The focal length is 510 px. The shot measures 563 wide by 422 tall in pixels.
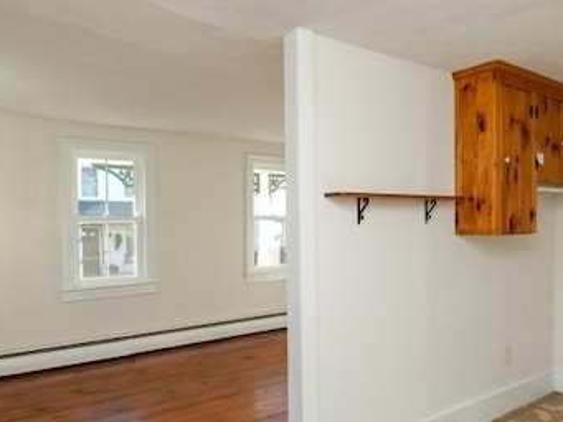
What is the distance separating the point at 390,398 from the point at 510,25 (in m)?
1.97

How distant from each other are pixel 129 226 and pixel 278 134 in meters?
1.83

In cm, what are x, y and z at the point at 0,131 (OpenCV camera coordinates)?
(-237, -67, 468)

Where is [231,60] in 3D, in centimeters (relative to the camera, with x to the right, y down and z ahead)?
(-27, -85, 299)

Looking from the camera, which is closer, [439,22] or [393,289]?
[439,22]

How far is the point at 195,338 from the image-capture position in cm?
552

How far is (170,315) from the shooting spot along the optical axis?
5.49 meters

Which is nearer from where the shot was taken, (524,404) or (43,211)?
(524,404)

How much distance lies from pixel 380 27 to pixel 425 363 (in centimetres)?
185

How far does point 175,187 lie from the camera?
556 centimetres

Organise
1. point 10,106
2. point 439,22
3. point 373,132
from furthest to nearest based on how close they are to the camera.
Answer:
point 10,106 → point 373,132 → point 439,22

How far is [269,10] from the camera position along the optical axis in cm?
224

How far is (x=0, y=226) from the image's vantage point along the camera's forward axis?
466cm

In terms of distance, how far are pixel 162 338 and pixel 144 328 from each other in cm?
21

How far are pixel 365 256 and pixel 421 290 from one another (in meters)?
0.49

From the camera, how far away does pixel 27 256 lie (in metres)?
4.76

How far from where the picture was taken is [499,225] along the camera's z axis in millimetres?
2779

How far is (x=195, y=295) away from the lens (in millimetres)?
5654

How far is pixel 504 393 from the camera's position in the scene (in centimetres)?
324

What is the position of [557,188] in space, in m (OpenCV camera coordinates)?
(1.85, -0.15, 3.24)

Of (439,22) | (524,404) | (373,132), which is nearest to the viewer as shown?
(439,22)

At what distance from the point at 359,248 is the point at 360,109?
0.72 m
